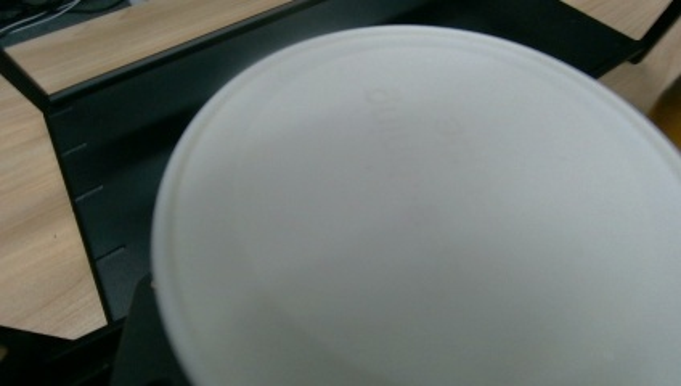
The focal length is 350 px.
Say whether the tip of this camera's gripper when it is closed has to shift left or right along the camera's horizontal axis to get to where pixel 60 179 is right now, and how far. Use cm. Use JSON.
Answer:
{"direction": "left", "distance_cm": 20.1}

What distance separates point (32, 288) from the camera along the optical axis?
0.20m

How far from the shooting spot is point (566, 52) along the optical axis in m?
0.26

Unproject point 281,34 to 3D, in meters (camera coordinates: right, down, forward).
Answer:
(-0.046, -0.125, 0.273)

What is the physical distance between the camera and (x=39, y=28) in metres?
1.38

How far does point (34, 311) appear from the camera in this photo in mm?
190

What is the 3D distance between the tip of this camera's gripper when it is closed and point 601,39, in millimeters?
275

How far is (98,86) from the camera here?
242 mm

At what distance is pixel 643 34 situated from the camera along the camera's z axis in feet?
0.94

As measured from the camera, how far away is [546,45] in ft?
0.86

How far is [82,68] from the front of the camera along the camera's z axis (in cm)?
27.1

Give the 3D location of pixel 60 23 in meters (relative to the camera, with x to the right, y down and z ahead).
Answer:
(-1.132, -0.686, 1.397)

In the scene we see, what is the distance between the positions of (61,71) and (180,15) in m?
0.10

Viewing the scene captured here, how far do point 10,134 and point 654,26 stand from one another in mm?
484

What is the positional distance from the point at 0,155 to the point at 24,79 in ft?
0.25

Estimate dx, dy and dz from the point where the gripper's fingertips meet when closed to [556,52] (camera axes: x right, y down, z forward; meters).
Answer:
(0.152, -0.113, 0.146)

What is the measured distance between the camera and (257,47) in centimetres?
26.5

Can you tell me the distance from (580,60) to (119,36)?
1.199ft

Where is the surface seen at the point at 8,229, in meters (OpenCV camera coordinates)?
(-0.207, 0.022, 0.216)

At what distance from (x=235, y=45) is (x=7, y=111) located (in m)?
0.19

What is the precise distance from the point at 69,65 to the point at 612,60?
0.41 meters
